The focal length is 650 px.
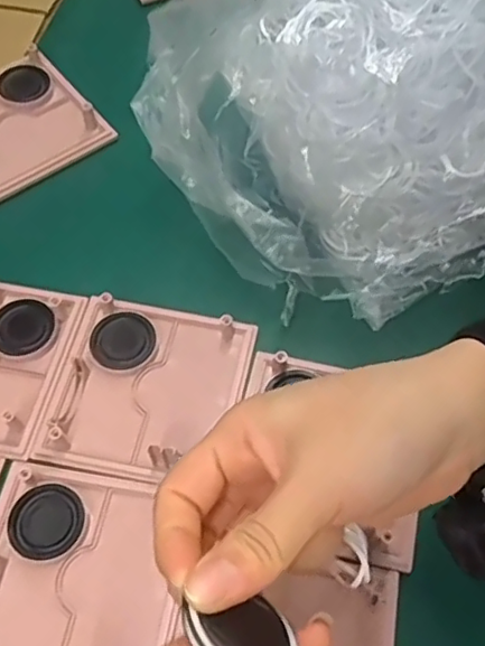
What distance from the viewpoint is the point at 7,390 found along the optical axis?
0.391 metres

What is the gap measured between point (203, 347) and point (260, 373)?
0.126 ft

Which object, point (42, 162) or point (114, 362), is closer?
point (114, 362)

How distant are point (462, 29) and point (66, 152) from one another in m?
0.282

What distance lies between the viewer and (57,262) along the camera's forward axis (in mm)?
469

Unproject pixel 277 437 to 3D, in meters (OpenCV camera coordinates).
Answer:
(0.012, 0.040, 0.226)

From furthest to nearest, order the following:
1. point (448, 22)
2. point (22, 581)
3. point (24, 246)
point (24, 246) → point (448, 22) → point (22, 581)

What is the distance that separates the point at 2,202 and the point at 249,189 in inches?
7.56

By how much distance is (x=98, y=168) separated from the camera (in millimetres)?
487

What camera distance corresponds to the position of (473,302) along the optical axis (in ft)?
1.581

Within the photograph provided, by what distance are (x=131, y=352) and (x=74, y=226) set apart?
127 mm

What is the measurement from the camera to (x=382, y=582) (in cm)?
33.2

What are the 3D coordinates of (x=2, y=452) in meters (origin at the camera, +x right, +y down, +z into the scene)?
(-0.133, 0.073, 0.373)

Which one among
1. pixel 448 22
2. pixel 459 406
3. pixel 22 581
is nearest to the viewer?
pixel 459 406

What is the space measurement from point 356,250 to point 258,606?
0.270 m

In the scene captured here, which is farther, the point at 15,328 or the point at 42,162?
the point at 42,162

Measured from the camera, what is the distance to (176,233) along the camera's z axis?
1.608 feet

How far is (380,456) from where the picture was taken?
0.208 metres

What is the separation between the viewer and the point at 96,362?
0.393 m

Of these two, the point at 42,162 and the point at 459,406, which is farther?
the point at 42,162

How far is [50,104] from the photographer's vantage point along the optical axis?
0.502m

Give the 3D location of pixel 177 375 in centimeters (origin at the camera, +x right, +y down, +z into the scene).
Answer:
(-3.8, 3.1, 39.3)

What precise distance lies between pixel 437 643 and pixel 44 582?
212mm
